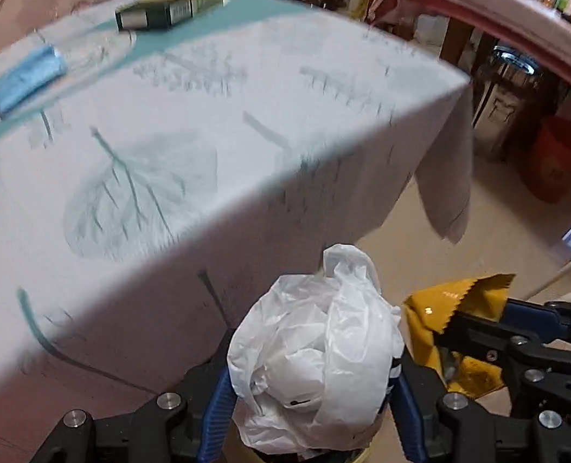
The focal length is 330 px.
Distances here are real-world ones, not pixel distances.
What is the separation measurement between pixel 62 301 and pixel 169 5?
329 mm

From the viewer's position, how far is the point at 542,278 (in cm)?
88.1

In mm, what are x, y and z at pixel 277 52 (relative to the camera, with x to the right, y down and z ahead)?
(-10, -171, 287)

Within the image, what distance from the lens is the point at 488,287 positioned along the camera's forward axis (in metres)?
0.15

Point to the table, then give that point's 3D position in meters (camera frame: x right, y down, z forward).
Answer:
(160, 167), at (-0.075, -0.039, 0.189)

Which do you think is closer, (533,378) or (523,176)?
(533,378)

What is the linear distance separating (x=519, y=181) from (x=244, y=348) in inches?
58.82

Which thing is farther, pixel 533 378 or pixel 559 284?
pixel 559 284

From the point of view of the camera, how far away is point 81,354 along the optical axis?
141 millimetres

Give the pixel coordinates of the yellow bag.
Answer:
(453, 307)

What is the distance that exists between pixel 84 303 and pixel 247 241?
98 millimetres

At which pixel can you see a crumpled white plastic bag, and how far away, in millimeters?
(318,356), 90 millimeters

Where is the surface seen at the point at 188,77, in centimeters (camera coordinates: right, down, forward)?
(-8.3, -12.9, 25.2)

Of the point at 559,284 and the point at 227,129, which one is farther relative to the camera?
the point at 559,284

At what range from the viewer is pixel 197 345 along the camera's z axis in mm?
223

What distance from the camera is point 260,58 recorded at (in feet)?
0.91

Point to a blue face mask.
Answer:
(30, 80)

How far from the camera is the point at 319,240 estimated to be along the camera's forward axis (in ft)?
0.86

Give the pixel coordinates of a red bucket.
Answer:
[562,156]

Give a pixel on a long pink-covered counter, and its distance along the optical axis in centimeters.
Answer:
(540, 37), 55.6 centimeters

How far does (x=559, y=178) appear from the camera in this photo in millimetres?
1000

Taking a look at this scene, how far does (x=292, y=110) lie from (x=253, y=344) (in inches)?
7.07

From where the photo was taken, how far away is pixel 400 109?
0.813ft
